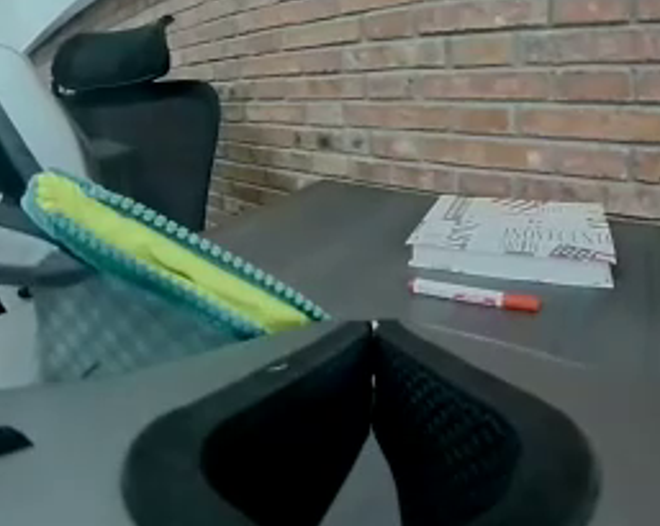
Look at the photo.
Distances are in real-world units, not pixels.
Query: How far is it from point (229, 114) over to point (460, 103)?
Result: 71.1cm.
Query: What depth would a depth sensor at the camera report for point (191, 134)?
Result: 80.3cm.
Query: Looking at this photo, what's the depth of point (460, 103)?
Result: 59.7cm.
Query: Tell me the distance between point (224, 247) and point (80, 221).
Result: 55.6cm.
Query: Tell me whether point (80, 221) is closer to the camera than point (211, 37). Yes or no?
Result: Yes.
